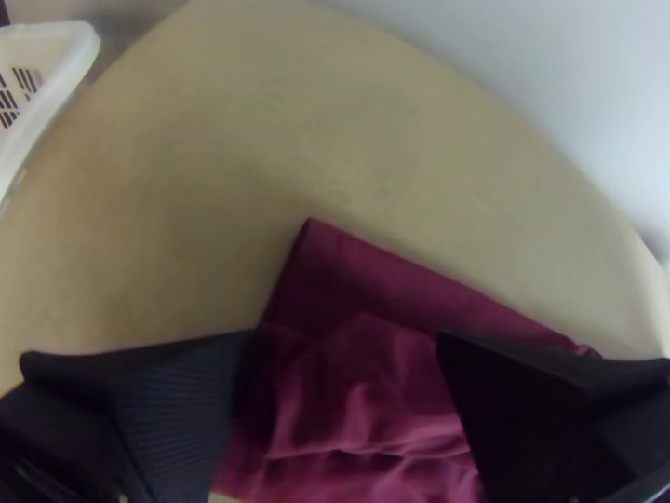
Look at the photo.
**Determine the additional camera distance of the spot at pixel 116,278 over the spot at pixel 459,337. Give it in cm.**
3.6 centimeters.

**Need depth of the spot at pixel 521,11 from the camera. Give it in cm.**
24.6 centimeters.

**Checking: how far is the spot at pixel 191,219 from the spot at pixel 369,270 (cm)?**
9.2 centimeters.

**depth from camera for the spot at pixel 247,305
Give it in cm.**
14.3 centimeters.

